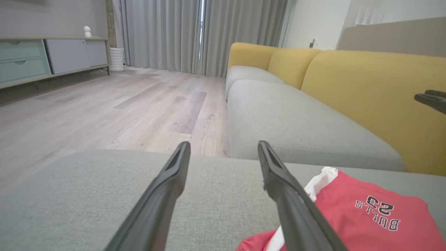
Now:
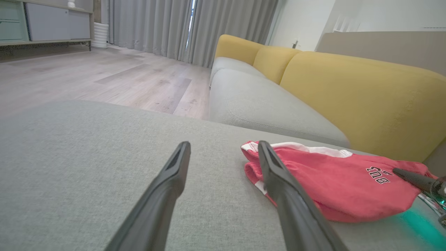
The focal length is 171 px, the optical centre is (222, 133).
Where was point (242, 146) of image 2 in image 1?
hidden
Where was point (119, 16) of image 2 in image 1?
[133, 38]
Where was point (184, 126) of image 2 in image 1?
[210, 180]
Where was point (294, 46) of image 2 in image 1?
[311, 45]
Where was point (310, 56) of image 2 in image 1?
[333, 56]
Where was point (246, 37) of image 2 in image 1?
[258, 41]
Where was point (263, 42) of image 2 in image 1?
[276, 44]
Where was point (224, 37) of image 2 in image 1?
[236, 45]
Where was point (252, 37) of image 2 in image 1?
[263, 41]
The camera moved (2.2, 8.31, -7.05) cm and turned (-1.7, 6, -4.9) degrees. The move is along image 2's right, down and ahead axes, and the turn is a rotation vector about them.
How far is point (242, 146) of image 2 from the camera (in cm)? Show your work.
Same point in image 1: hidden, so can't triangulate
Depth ≈ 25.7 cm
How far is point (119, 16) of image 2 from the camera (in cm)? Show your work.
Same point in image 1: (133, 38)
Lens distortion: small
Without the rotation = (133, 38) rotated by (1.7, -6, 4.9) degrees = (117, 16)
Shift in x = 117 - 119 = -2 px, too small to triangulate
Depth ≈ 298.7 cm
